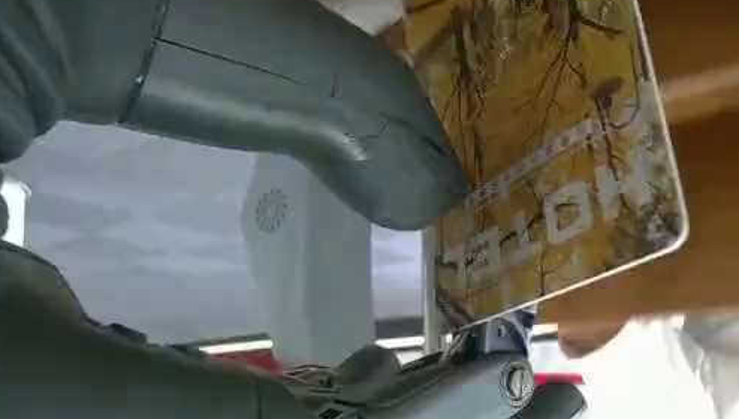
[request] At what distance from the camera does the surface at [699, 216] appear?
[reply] 0.201 m
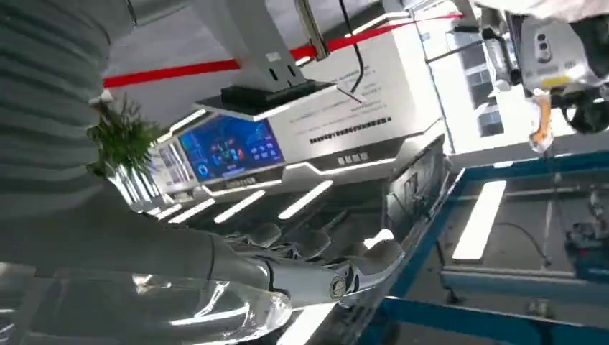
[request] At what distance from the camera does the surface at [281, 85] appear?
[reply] 0.961 m
